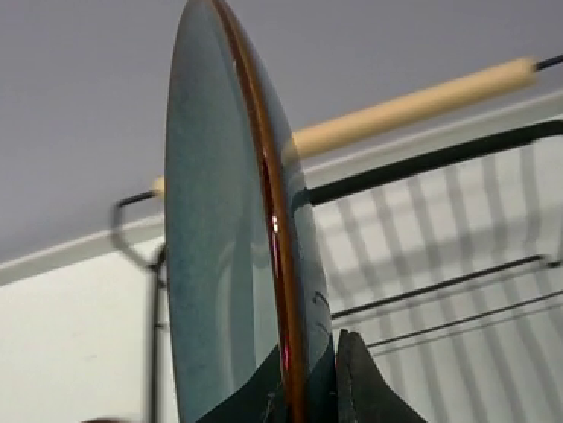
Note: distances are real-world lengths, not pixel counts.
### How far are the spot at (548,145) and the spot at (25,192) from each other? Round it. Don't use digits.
Fifty-two centimetres.

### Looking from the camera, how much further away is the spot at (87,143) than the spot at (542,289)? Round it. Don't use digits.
Twelve centimetres.

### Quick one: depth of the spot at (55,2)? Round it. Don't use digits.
Forty-eight centimetres.

